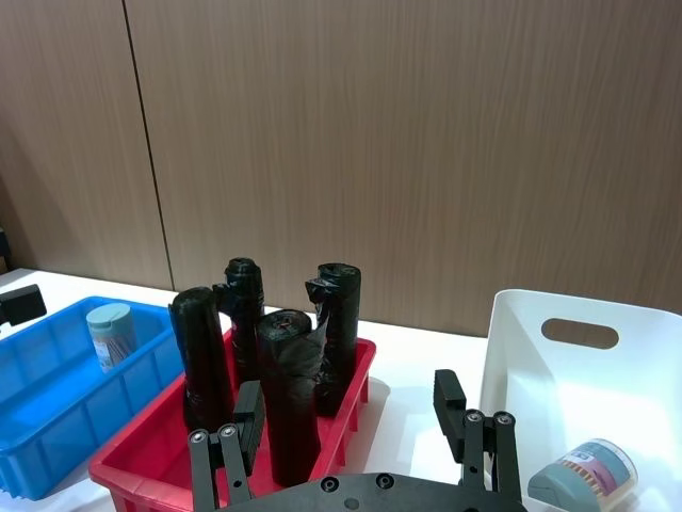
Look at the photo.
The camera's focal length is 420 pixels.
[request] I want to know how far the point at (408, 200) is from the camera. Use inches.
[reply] Estimated at 22.6in.
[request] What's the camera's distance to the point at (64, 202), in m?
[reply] Close to 0.771m.
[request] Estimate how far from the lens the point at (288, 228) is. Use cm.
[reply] 64.9cm from the camera.
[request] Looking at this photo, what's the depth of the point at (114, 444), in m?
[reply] Its depth is about 0.337m.
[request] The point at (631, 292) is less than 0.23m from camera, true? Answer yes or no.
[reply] No.
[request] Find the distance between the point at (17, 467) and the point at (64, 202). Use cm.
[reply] Just about 56.1cm.
